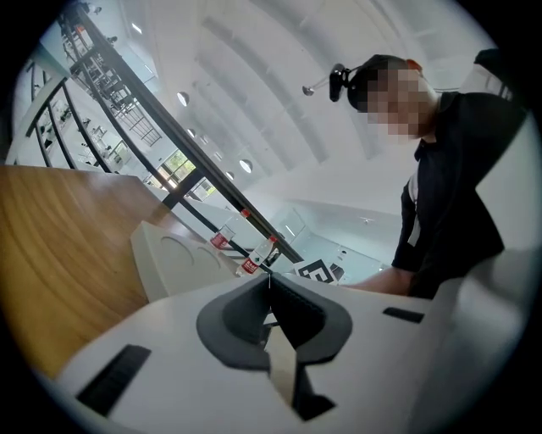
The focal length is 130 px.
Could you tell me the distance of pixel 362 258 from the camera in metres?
2.65

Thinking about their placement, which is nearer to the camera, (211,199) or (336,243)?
(336,243)

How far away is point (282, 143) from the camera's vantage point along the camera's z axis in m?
3.77

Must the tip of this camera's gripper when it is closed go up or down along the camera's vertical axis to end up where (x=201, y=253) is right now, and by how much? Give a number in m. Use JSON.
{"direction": "down", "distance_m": 0.048}

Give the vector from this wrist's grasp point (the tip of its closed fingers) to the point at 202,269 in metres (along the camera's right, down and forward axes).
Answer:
(-0.146, 0.063, 0.123)

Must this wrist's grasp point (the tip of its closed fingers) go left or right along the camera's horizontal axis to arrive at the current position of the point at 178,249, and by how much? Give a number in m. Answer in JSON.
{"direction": "left", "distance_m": 0.185}

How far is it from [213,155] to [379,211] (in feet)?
23.56

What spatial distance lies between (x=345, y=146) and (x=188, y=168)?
7.44 meters

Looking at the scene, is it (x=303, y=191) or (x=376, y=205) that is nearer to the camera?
(x=376, y=205)

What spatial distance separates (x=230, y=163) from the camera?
631.7cm

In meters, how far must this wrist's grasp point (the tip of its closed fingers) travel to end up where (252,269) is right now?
0.43

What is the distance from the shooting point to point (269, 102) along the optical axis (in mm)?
2792

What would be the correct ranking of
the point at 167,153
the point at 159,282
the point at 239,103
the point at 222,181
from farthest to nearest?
1. the point at 167,153
2. the point at 239,103
3. the point at 222,181
4. the point at 159,282

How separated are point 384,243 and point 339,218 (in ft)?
5.03

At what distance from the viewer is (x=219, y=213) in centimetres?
208.3

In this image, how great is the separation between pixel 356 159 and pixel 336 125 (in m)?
0.89

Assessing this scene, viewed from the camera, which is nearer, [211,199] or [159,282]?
[159,282]

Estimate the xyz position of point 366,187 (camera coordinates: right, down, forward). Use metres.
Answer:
(1.614, -0.420, 1.810)

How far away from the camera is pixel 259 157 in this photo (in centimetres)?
512.5

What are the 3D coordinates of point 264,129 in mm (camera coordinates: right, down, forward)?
(-162, -2739, 3729)

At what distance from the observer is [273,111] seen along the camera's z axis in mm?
2961

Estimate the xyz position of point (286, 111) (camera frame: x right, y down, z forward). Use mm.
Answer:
(432, -2572, 2711)

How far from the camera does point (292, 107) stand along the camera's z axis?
8.424ft

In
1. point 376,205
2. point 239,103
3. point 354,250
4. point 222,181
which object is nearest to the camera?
point 222,181

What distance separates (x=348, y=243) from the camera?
10.178ft

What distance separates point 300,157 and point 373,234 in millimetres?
3050

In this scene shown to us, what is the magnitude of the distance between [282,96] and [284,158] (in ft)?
6.84
